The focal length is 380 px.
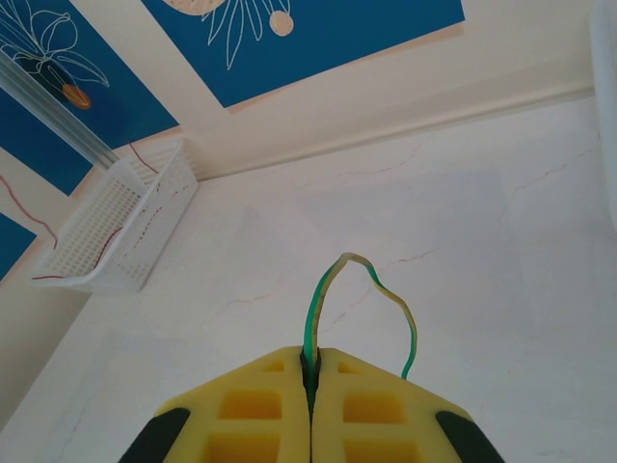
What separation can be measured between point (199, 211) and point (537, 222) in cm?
59.1

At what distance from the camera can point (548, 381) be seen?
30.5cm

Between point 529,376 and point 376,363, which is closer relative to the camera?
point 529,376

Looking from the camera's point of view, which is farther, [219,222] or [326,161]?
[219,222]

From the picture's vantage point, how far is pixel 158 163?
2.781 ft

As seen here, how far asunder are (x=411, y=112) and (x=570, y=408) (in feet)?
1.452

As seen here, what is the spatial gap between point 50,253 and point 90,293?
0.381ft

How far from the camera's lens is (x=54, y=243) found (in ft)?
2.515

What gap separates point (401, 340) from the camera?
38.8 cm

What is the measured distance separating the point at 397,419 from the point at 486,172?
0.462m

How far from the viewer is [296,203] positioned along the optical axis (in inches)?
24.48

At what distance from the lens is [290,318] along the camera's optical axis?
47.9 cm

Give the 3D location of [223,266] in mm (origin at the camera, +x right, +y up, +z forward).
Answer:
(-135, -57, 614)

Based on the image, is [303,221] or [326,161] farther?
[326,161]

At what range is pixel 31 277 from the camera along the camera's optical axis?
71.4 cm

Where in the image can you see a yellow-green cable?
[381, 290]

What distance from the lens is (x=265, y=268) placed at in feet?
1.835

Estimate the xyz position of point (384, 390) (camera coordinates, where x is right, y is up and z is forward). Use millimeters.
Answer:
(15, -30, 71)
